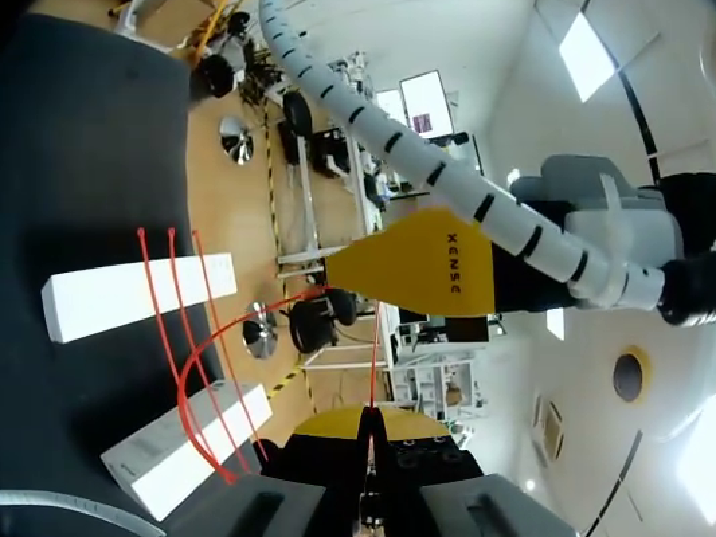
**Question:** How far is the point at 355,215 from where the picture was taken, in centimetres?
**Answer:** 423.7 centimetres

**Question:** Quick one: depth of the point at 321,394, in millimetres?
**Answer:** 2377 millimetres

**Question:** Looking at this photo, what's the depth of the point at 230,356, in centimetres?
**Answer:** 143.8 centimetres

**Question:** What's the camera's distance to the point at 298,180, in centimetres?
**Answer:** 255.7 centimetres

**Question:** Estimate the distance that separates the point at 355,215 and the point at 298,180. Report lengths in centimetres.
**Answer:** 175.8 centimetres

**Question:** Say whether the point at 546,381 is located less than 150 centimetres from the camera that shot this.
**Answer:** no

